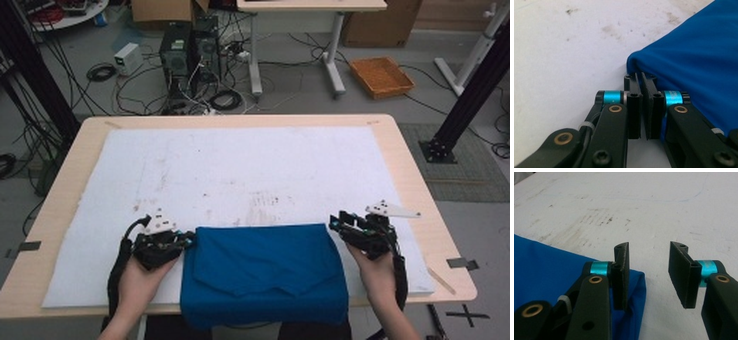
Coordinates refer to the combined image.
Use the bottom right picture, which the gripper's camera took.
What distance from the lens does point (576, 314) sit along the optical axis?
0.179 ft

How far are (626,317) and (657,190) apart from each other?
0.734 feet

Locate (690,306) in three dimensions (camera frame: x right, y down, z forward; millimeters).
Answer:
(38, 29, 87)

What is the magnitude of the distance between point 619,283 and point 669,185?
242mm

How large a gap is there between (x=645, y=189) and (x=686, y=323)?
23.6 centimetres

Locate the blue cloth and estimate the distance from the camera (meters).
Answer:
(538, 266), 0.202 meters

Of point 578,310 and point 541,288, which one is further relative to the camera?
point 541,288

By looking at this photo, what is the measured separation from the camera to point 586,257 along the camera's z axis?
0.186 m

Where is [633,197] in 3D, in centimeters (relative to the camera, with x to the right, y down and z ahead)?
(1.4, -10.4, 27.0)

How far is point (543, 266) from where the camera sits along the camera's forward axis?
7.89 inches

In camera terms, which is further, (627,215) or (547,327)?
(627,215)

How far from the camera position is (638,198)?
0.264m

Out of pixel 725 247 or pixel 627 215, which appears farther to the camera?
pixel 627 215

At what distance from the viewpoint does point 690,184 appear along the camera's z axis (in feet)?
0.821

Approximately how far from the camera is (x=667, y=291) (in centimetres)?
14.2

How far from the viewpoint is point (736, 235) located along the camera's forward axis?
160 mm

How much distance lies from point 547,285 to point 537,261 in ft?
0.164

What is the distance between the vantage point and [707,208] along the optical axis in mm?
200
